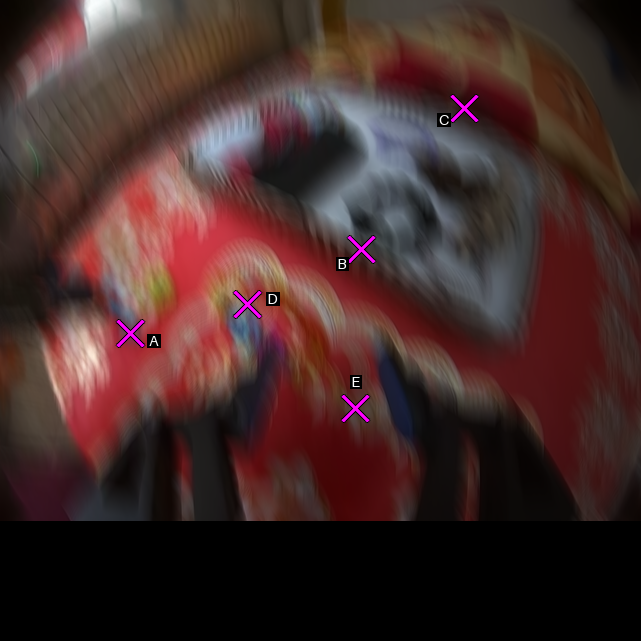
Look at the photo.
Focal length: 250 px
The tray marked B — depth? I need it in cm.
Roughly 13.3 centimeters.

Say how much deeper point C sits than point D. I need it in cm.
Roughly 9.1 centimeters.

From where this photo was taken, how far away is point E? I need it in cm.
Roughly 13.1 centimeters.

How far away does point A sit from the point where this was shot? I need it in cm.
Roughly 16.0 centimeters.

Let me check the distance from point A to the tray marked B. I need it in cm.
Roughly 19.6 centimeters.

